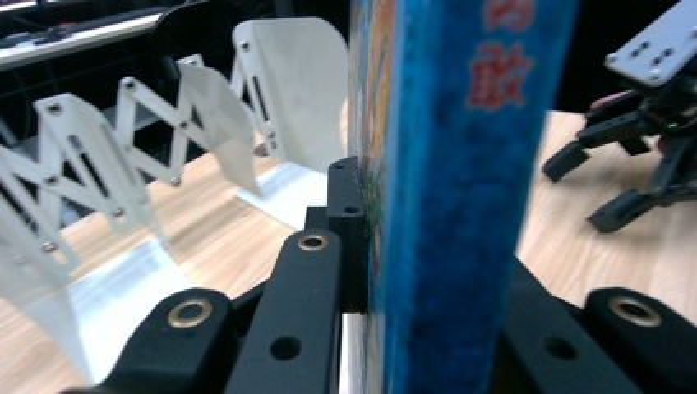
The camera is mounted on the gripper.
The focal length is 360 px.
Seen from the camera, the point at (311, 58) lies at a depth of thirty-four centimetres.
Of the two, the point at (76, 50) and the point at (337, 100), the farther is the point at (76, 50).
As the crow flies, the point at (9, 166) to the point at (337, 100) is twenty-seven centimetres.
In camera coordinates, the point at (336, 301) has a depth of six centimetres.
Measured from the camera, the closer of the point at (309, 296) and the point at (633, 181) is the point at (309, 296).
